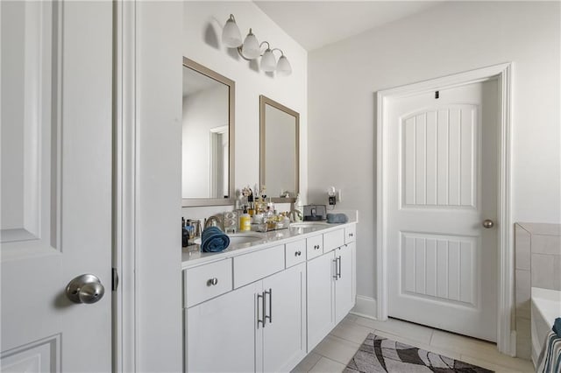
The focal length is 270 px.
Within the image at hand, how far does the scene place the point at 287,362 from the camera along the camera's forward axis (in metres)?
1.49

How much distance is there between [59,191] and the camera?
1.99 feet

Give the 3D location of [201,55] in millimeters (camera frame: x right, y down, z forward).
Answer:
(-503, -831, 1685)

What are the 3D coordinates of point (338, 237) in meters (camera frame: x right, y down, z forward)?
(0.46, 0.41, 2.11)

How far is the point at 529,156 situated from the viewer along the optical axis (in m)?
1.82

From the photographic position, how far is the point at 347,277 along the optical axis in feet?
7.37

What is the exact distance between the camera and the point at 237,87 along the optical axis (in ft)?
6.43

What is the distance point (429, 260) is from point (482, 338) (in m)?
0.64

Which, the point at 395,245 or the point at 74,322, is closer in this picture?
the point at 74,322

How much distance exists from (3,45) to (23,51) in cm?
3

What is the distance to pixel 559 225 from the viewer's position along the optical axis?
173 centimetres

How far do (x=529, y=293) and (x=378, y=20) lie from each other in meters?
2.40

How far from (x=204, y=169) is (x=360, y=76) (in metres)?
1.75

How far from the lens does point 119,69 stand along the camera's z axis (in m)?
0.70

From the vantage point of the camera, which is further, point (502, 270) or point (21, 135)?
point (502, 270)

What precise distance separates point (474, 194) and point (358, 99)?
1.26 meters

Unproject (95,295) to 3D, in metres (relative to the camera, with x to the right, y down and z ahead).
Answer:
(-0.43, 0.26, 0.62)

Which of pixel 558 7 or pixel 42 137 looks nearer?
pixel 42 137

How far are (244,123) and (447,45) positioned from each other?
1.73 metres

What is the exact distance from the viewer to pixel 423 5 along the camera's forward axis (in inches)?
85.5

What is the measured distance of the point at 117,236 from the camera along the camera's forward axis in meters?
0.69
